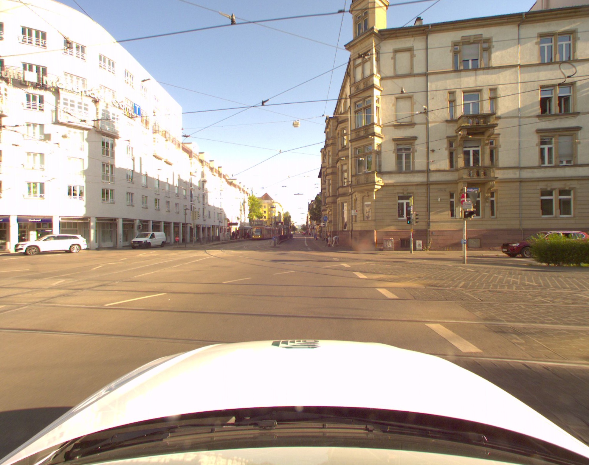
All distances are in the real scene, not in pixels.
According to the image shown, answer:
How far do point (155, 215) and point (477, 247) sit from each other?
38.2 m

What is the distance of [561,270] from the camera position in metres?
12.0

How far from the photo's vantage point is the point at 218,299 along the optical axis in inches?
262

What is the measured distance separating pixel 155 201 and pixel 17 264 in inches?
1086

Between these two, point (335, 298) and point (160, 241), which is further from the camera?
point (160, 241)

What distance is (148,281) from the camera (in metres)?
9.17

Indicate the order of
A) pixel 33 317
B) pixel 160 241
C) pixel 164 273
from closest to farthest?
pixel 33 317
pixel 164 273
pixel 160 241

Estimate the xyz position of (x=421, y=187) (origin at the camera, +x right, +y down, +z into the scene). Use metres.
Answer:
(10.22, -3.56, 23.44)

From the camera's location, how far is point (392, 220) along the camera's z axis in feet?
78.0

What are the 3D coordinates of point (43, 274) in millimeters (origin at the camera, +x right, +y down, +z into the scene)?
(-9532, 1559, 10873)

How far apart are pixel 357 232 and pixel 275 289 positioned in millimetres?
19644

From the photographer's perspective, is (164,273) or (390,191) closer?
(164,273)

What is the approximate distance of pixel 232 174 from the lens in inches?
731

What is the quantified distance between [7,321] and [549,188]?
30104 millimetres

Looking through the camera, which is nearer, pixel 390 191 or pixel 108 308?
pixel 108 308

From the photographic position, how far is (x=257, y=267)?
495 inches

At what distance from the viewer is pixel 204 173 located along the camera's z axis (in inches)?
2338

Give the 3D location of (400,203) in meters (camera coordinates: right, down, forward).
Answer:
(10.63, -2.94, 29.21)

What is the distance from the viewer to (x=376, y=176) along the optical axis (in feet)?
76.6

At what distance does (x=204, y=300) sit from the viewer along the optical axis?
6.58 metres

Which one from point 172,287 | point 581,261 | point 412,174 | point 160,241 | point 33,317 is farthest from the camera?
point 160,241

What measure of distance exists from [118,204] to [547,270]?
1452 inches

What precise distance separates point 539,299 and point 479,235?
1837 cm
